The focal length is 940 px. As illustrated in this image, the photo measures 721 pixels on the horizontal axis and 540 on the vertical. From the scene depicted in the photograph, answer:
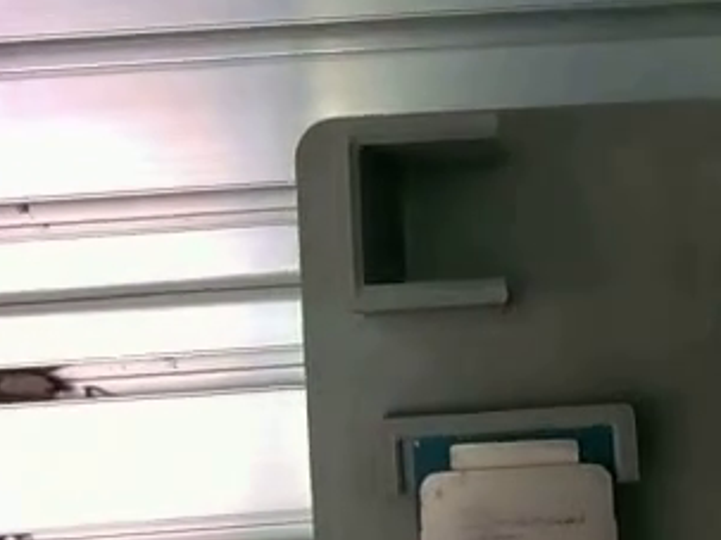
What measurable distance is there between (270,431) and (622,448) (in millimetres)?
85

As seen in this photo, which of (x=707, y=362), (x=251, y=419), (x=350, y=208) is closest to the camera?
(x=350, y=208)

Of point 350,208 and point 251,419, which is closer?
point 350,208

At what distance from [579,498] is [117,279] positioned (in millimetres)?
123

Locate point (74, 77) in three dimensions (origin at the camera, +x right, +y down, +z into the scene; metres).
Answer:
(-0.069, -0.047, 0.244)

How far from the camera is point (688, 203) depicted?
0.216m

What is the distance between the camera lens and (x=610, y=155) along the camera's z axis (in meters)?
0.219

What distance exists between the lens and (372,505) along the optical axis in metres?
0.222

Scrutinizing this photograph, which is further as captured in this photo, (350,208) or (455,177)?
(455,177)

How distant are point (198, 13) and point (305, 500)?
12.2 cm

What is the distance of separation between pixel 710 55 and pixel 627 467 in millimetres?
103

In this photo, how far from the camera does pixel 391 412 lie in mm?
223

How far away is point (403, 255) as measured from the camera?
22.4 cm

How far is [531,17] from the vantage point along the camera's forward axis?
231mm

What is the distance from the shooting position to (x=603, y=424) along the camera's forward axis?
0.206 m

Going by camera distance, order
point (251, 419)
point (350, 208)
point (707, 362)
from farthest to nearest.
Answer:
1. point (251, 419)
2. point (707, 362)
3. point (350, 208)

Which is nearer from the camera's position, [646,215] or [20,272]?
[646,215]

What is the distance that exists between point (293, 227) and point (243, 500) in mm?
67

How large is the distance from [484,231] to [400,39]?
0.053 meters

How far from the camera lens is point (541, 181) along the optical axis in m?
0.221

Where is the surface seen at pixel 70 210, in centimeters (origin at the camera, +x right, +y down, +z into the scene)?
(-7.0, -1.5, 24.5)

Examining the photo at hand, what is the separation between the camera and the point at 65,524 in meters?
0.240

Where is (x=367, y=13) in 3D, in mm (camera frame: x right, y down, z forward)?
(2, -63, 235)
